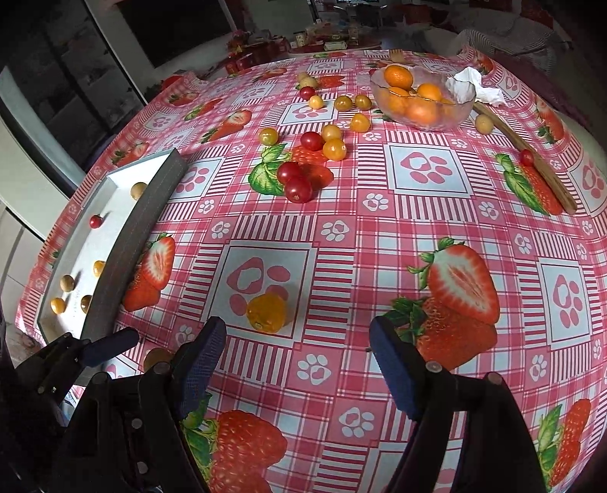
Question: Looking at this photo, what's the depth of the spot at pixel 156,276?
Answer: 18.7 centimeters, roughly.

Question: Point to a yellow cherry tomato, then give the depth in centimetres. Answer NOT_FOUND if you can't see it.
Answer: 266,312, 12.6 centimeters

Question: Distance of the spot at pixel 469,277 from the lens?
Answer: 12.5 centimeters, roughly.

